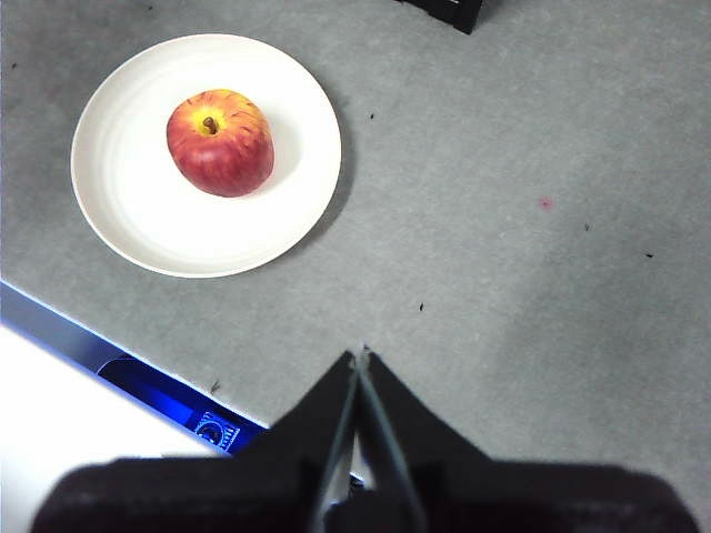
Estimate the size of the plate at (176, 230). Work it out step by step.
Physical size ≈ 20.0 cm
Opposite edges: (71, 156), (340, 156)
Apparent size = 340 - 71 = 269 px
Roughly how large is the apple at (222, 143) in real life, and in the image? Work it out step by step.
Physical size ≈ 6.8 cm
Opposite edges: (177, 166), (266, 121)
Apparent size = √((266 - 177)² + (166 - 121)²) = 100 px
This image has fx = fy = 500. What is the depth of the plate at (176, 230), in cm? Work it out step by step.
Distance = focal length · physical size / apparent size = 500 · 20.0 / 269 = 37.2 cm
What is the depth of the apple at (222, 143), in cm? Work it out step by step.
Distance = focal length · physical size / apparent size = 500 · 6.8 / 100 = 34.0 cm
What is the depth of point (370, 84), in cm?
42.4
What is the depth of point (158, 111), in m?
0.404
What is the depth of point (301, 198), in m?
0.389
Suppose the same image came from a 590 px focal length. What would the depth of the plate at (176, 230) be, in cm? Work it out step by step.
Distance = focal length · physical size / apparent size = 590 · 20.0 / 269 = 43.9 cm
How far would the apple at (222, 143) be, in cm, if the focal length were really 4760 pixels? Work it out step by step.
Distance = focal length · physical size / apparent size = 4760 · 6.8 / 100 = 323.7 cm
